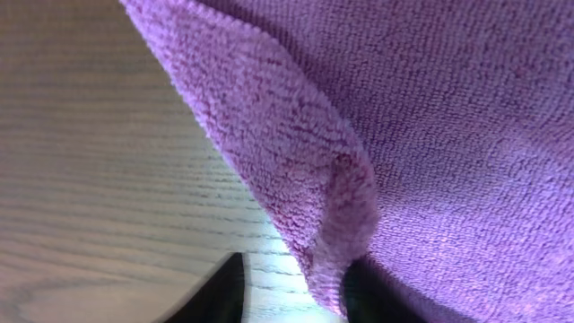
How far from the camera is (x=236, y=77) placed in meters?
0.093

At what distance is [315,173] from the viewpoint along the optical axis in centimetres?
10.0

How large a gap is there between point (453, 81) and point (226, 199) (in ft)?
0.307

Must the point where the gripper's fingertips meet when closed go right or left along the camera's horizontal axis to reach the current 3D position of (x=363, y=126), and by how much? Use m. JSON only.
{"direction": "right", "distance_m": 0.027}

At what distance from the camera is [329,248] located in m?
0.108

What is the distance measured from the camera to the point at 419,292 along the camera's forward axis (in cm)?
12.4

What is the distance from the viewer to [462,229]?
0.109 m

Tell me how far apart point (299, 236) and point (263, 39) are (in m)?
0.069

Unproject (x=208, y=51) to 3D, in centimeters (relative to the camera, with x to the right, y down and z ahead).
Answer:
(-2.6, -3.5, 9.1)

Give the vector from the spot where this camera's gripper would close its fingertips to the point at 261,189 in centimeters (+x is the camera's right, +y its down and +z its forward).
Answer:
(-0.9, -2.4, 1.1)

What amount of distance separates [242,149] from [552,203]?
10.9cm

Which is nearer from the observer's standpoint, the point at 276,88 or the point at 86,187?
the point at 276,88

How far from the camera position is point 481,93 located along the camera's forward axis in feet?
0.298

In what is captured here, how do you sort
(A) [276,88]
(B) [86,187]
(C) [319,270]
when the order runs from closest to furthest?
(A) [276,88], (C) [319,270], (B) [86,187]

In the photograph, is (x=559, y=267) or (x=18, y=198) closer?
(x=559, y=267)

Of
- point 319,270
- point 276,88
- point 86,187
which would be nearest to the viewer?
point 276,88

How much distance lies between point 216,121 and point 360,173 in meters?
0.052

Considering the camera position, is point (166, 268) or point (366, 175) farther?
point (166, 268)

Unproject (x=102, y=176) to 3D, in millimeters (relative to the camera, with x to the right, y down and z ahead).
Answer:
(-83, 6, 128)

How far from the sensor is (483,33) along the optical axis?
85mm

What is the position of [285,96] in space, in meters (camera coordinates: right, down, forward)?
(-0.001, -0.021, 0.092)

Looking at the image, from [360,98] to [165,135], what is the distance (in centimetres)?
7.6

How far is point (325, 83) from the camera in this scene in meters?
0.097

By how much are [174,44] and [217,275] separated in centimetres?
7.1

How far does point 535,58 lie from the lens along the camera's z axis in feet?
0.278

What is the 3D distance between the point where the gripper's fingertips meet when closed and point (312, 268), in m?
0.021

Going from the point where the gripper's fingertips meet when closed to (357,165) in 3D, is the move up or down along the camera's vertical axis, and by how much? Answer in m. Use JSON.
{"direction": "up", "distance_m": 0.033}
